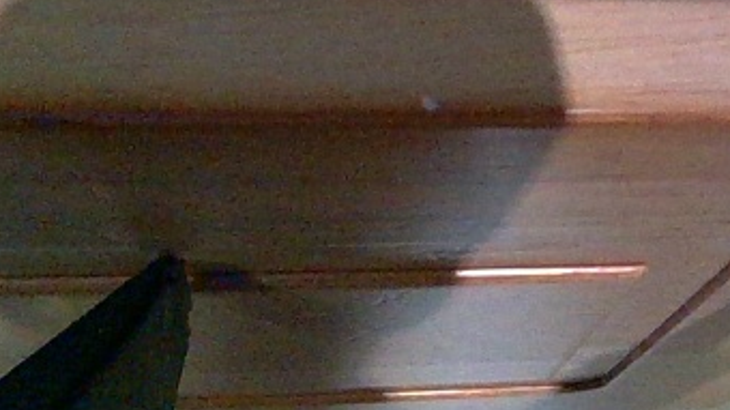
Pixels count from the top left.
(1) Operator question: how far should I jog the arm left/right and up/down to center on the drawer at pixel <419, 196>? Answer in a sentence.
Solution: The horizontal and vertical correction to target the drawer at pixel <419, 196> is 1.2 cm to the left and 1.7 cm up.
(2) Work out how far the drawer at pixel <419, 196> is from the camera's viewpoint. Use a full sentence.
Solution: The distance from the camera to the drawer at pixel <419, 196> comes out to 8.8 cm.
